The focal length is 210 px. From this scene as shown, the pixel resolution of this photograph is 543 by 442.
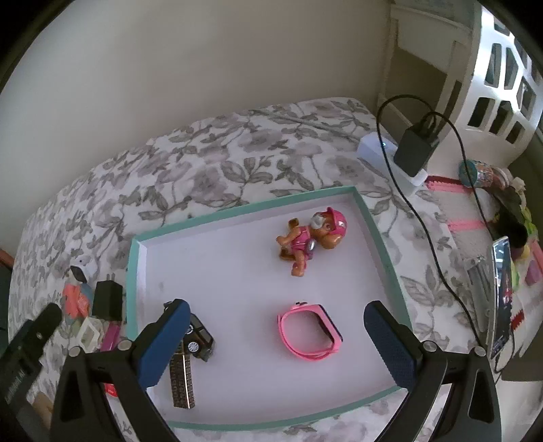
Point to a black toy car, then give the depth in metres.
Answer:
[200,338], 0.174 metres

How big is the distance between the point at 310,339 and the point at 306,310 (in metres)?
0.033

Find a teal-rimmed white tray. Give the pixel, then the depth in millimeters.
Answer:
(251, 207), 237 millimeters

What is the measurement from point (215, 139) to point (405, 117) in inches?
16.24

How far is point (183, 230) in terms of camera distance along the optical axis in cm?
24.3

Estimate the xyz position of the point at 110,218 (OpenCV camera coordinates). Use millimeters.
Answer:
(-287, -38, 281)

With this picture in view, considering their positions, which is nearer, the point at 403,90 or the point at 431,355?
the point at 431,355

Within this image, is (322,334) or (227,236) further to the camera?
(227,236)

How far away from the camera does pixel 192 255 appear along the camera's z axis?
0.243 meters

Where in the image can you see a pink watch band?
(311, 332)

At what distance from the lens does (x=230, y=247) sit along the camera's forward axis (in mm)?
243

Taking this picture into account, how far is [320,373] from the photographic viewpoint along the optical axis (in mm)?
175

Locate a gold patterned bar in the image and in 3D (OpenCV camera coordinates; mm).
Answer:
[183, 384], at (-94, 149, 162)

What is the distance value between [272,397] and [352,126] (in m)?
0.436

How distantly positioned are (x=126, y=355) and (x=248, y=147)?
332 mm

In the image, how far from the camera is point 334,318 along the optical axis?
19.9 cm

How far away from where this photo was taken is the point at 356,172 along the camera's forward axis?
11.11 inches

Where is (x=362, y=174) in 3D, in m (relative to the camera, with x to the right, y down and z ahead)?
(0.131, -0.097, 0.281)

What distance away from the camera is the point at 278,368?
0.594 feet

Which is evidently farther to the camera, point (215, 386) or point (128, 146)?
point (128, 146)

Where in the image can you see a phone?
(501, 296)

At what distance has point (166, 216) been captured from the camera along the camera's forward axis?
27.2 cm
